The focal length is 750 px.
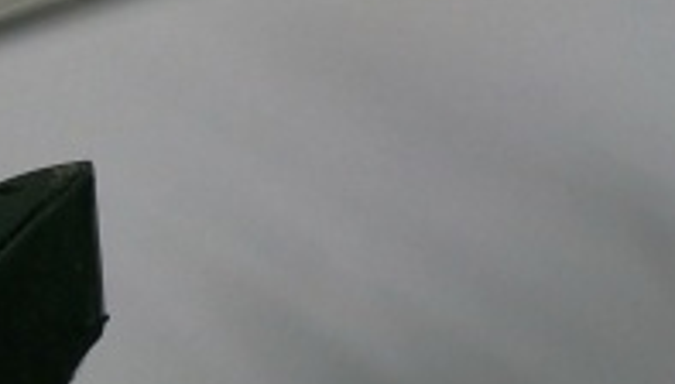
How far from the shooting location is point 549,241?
0.498 ft

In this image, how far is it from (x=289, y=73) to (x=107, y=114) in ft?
0.149

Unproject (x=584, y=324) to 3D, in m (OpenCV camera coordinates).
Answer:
(0.047, 0.025, 0.143)

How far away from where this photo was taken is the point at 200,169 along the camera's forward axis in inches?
6.74

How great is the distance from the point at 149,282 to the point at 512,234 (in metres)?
0.076

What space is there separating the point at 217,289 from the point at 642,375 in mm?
84

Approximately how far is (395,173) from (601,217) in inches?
1.73

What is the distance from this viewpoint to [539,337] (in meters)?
0.143

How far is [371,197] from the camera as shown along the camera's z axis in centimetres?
16.2

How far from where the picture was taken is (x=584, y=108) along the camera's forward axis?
0.542ft

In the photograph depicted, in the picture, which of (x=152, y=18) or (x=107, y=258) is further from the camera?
(x=152, y=18)

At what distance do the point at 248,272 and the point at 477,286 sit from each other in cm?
4.7

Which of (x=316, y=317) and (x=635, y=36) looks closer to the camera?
(x=316, y=317)

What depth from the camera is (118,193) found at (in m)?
0.171

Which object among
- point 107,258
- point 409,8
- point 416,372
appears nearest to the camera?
point 416,372

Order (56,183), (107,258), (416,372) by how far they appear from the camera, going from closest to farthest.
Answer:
(56,183) < (416,372) < (107,258)

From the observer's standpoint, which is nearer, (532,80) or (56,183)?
(56,183)

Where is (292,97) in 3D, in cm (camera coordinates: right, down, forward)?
(-1.1, -2.3, 17.7)

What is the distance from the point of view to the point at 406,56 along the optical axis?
7.02 inches

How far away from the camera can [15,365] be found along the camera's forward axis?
0.070 metres

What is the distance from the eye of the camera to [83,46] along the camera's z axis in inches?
7.62

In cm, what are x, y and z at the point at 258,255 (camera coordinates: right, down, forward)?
(-1.6, 1.3, 15.9)
